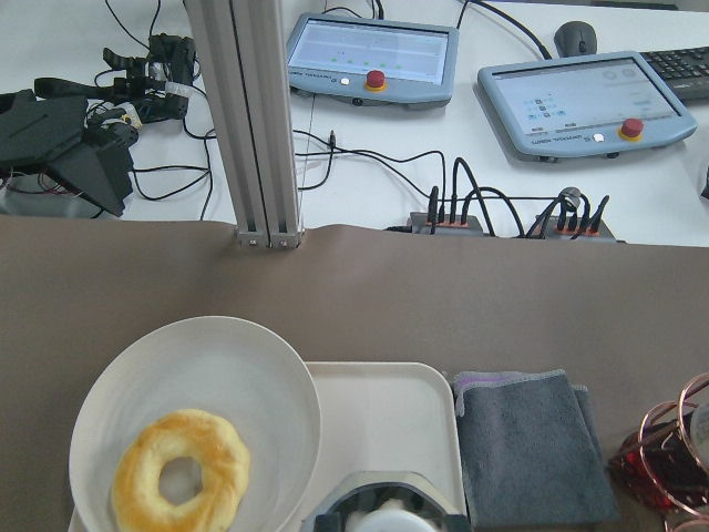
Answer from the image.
How far does the spot at (x=254, y=150) sit from the spot at (x=422, y=415) in meters? -> 0.276 m
Give me the depth of the spot at (x=352, y=503). (Unit: meters) -> 0.187 m
i need the depth for the spot at (x=9, y=346)
(Unit: meters) -> 0.485 m
How far is the spot at (x=195, y=164) from me, looking through this camera in meters? -> 0.773 m
How far are the spot at (x=352, y=503) and the spot at (x=294, y=460) from each other in meters? -> 0.253 m
Checking: how far is the spot at (x=20, y=376) from my camera right now in meters? -> 0.469 m
